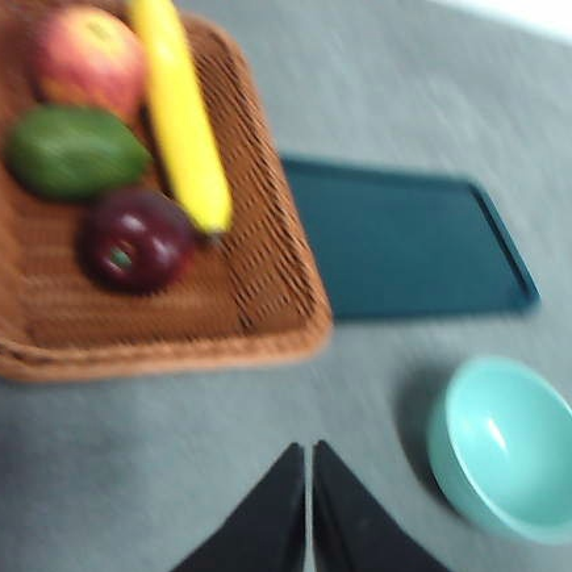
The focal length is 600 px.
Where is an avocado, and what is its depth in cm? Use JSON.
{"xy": [78, 150], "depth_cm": 34.4}
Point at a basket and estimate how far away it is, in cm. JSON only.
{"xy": [12, 317], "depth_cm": 31.1}
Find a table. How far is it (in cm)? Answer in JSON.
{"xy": [78, 449], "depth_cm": 31.7}
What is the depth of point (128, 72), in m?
0.38
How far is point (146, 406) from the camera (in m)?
0.34
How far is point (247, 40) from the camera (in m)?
0.58
